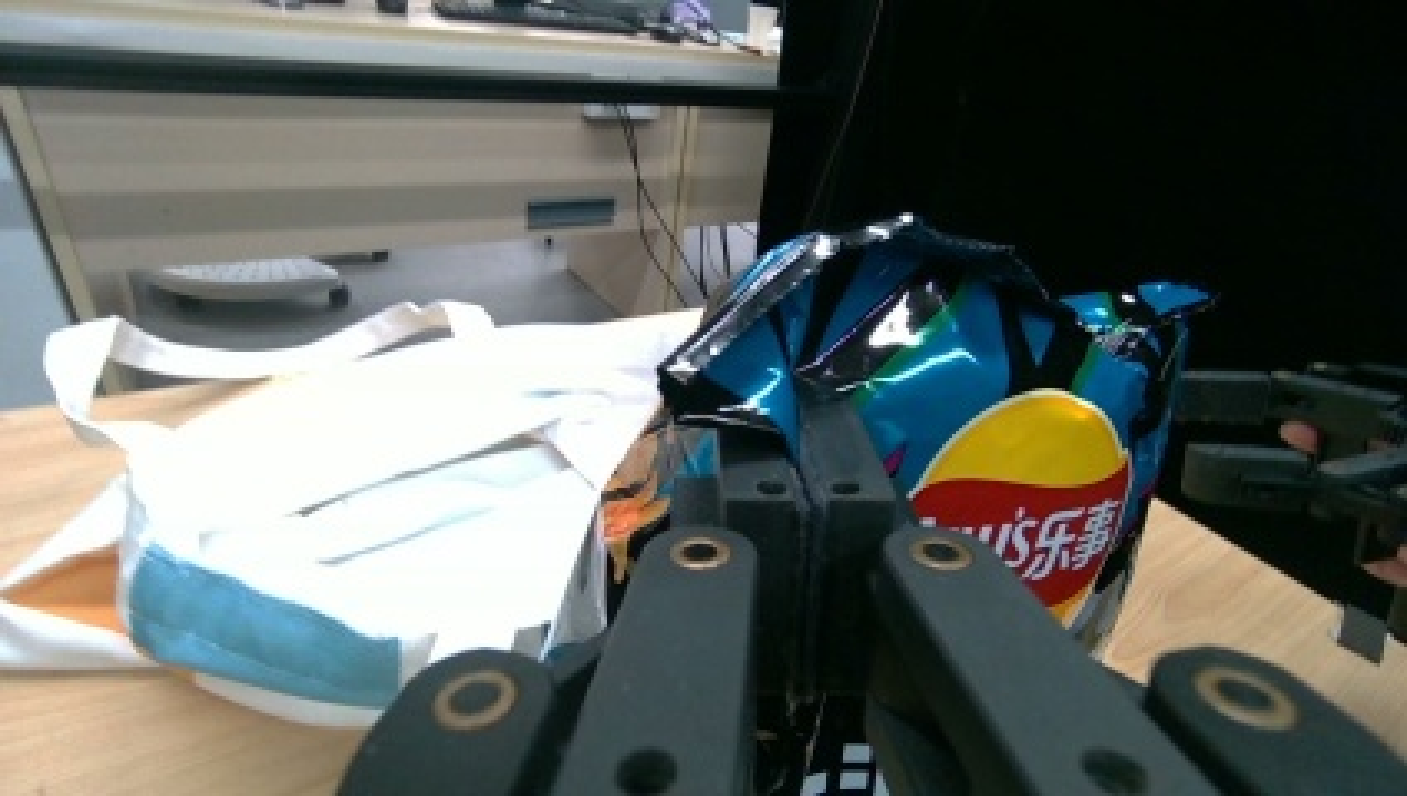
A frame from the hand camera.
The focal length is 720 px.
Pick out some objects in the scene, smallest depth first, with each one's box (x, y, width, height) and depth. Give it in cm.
wooden desk: [0, 385, 1407, 411], 28.6 cm
white tote bag: [0, 302, 697, 424], 39.5 cm
wooden desk: [0, 0, 777, 318], 120.2 cm

